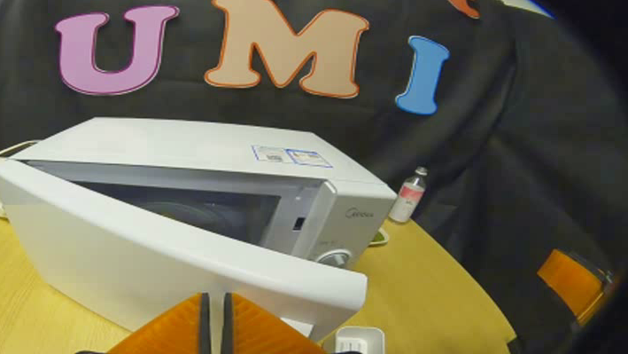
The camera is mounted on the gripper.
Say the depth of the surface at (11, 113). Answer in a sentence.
The distance from the camera to the surface at (11, 113) is 37.7 centimeters.

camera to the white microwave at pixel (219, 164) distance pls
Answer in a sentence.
The z-distance from the camera to the white microwave at pixel (219, 164) is 26.2 centimeters.

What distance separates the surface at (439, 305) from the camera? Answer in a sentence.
The camera sees the surface at (439, 305) at a depth of 46.4 centimeters.

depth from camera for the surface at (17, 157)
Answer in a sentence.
The estimated depth of the surface at (17, 157) from the camera is 15.9 centimeters.

